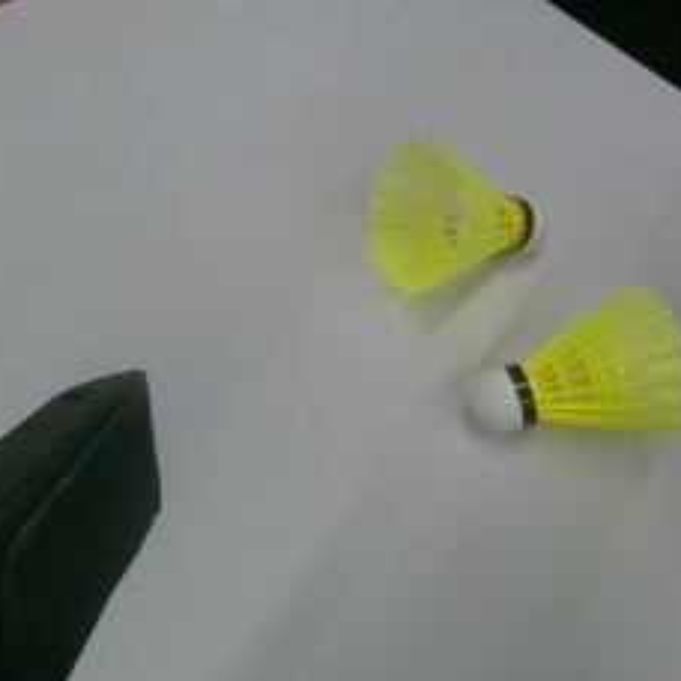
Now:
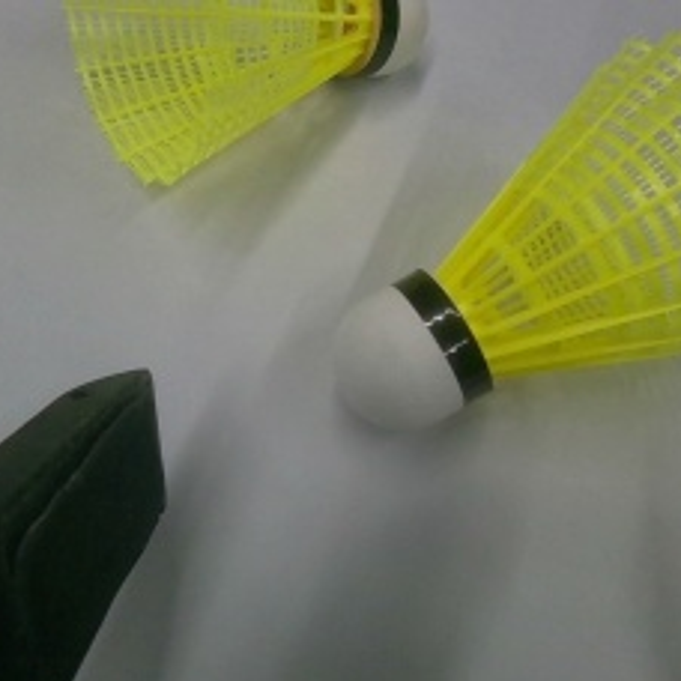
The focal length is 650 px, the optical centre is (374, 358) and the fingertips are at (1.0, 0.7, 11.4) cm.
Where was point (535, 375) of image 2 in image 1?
[559, 423]
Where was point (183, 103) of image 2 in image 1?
[415, 249]
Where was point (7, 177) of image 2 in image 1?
[326, 270]
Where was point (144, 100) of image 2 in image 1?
[396, 243]
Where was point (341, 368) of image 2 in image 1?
[471, 398]
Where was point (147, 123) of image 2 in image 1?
[396, 256]
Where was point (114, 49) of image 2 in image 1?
[387, 215]
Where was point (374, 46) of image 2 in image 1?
[518, 242]
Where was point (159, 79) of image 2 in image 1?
[405, 234]
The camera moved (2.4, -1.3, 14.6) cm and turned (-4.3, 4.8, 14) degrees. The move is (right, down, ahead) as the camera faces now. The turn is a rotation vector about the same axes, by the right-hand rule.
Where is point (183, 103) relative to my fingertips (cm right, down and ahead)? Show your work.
Match in image 1: (415, 249)
Lens distortion: small
Without the rotation = (415, 249) rotated by (4.3, -4.8, -14) degrees = (327, 198)
Parallax in x = 327 − 183 = 144 px
Pixels from centre = 327 − 374 = -47 px
Depth = (focal length × move right − pixels from centre × move ahead) ÷ parallax = (650 × 2.4 − (-47) × 14.6) ÷ 144 = (1560 − (-686.2)) ÷ 144 = 2246.2 ÷ 144 = 15.6 cm
Right of the camera = (x − centre x) × depth ÷ focal length = (183 − 374) × 15.6 ÷ 650 = -4.6 cm
Down from the camera = (y − centre y) × depth ÷ focal length = (103 − 358) × 15.6 ÷ 650 = -6.1 cm
Offset = (right, down, depth) − fingertips = (-4.6, -6.1, 15.6) − (1.0, 0.7, 11.4) = (-5.6, -6.8, 4.2) cm
Would the fingertips close on that exact spot? no
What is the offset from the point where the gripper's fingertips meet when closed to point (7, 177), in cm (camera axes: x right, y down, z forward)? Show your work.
Match in image 1: (326, 270)
Lens distortion: small
Without the rotation = (326, 270) rotated by (4.3, -4.8, -14) degrees = (244, 240)
Parallax in x = 244 − 7 = 237 px
Pixels from centre = 244 − 374 = -130 px
Depth = (focal length × move right − pixels from centre × move ahead) ÷ parallax = (650 × 2.4 − (-130) × 14.6) ÷ 237 = (1560 − (-1898)) ÷ 237 = 3458 ÷ 237 = 14.6 cm
Right of the camera = (x − centre x) × depth ÷ focal length = (7 − 374) × 14.6 ÷ 650 = -8.2 cm
Down from the camera = (y − centre y) × depth ÷ focal length = (177 − 358) × 14.6 ÷ 650 = -4.1 cm
Offset = (right, down, depth) − fingertips = (-8.2, -4.1, 14.6) − (1.0, 0.7, 11.4) = (-9.2, -4.8, 3.2) cm
Would the fingertips close on that exact spot? no
